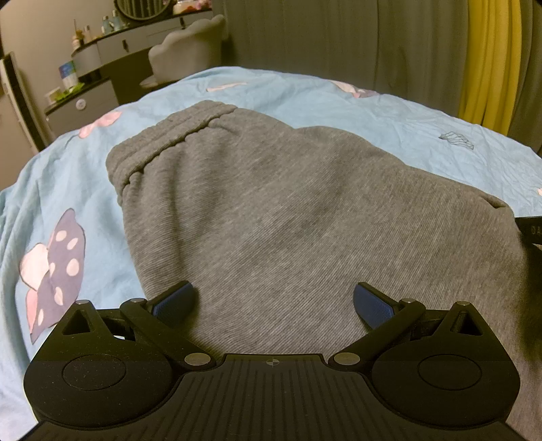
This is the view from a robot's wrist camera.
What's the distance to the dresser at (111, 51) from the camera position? That's 91.0 centimeters.
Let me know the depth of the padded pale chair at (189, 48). Roughly 101.7 centimeters.
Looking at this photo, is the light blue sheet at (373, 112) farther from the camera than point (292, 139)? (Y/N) Y
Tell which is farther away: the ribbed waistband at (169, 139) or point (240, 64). Point (240, 64) is deeper.
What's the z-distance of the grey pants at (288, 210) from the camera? It's 17.8 centimeters away.
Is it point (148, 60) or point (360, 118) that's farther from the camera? The farther one is point (148, 60).
